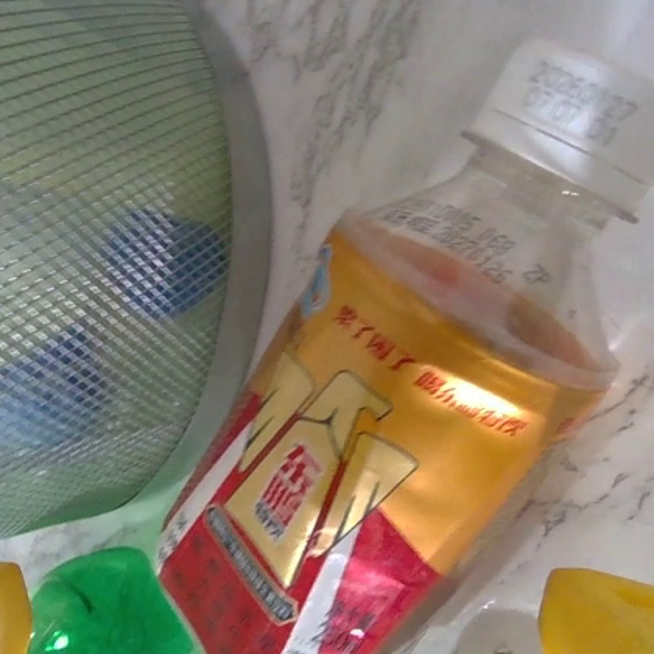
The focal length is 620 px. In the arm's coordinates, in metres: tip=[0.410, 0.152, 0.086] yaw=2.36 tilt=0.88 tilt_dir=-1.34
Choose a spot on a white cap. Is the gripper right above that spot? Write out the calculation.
White cap: at (567, 109)
Going straight down, the gripper lands at: (358, 571)
Error right in the picture ≈ 0.031 m
Error up in the picture ≈ 0.073 m
Picture right, in the arm's axes = (cos(yaw), sin(yaw)) = (cos(2.36), sin(2.36)) = (-0.710, 0.704)
Picture up, in the arm's axes = (-sin(yaw), cos(yaw)) = (-0.704, -0.710)
Move = error right × picture right + error up × picture up = 0.031 × (-0.710, 0.704) + 0.073 × (-0.704, -0.710) = (-0.073, -0.030) m
Target = tip + move = (0.410, 0.152) + (-0.073, -0.030) = (0.337, 0.122) m
Length of the move = √((-0.073)² + (-0.030)²) = 0.079 m
Lined up (within 0.02 m)? 0.079 ≥ 0.02, so no
